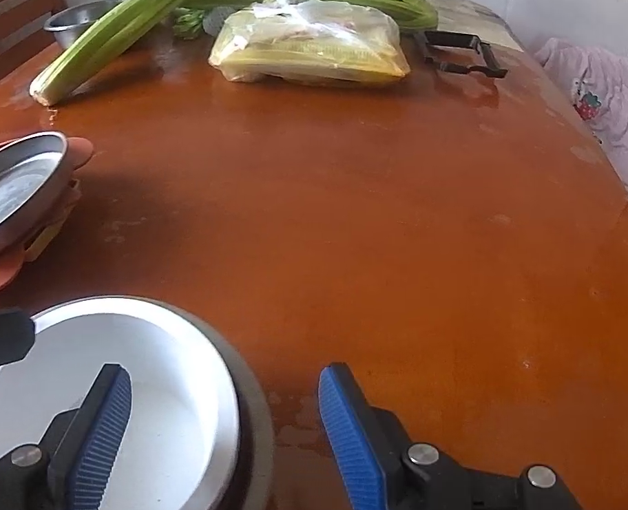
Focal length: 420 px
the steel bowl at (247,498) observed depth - 13 cm.
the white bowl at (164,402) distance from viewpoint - 17 cm.
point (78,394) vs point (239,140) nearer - Point (78,394).
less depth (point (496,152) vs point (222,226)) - Point (222,226).
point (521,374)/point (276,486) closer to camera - Point (276,486).
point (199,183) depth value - 31 cm.
